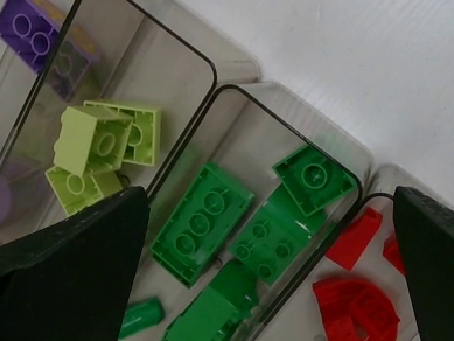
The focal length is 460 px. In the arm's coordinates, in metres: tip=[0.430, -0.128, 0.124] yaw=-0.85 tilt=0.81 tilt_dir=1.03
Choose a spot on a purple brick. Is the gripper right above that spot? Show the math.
Purple brick: pixel (28, 28)
Spot straight below the gripper: (322, 158)
Gap right in the picture ≈ -0.175 m
Gap up in the picture ≈ 0.069 m
Picture right, in the arm's axes = (cos(yaw), sin(yaw)) = (cos(-0.85), sin(-0.85)) = (0.660, -0.751)
Picture up, in the arm's axes = (-sin(yaw), cos(yaw)) = (0.751, 0.660)
Move = gap right × picture right + gap up × picture up = -0.175 × (0.660, -0.751) + 0.069 × (0.751, 0.660) = (-0.064, 0.177) m
Target = tip + move = (0.430, -0.128) + (-0.064, 0.177) = (0.366, 0.049) m
Length of the move = √((-0.064)² + 0.177²) = 0.188 m
Lined up (within 0.02 m)? 0.188 ≥ 0.02, so no
